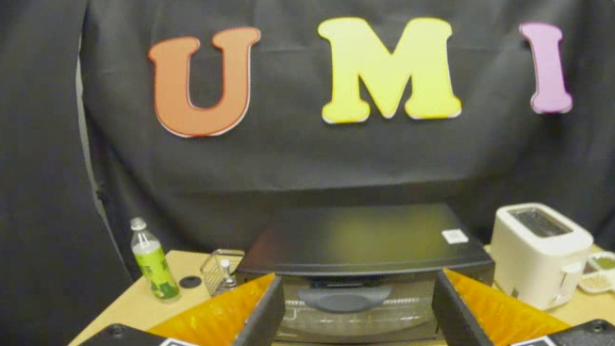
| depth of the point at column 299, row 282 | 334 millimetres |
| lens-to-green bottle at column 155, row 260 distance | 501 millimetres |
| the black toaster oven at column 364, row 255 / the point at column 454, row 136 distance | 486 millimetres |
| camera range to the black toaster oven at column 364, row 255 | 358 millimetres |
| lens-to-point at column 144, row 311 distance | 501 millimetres |
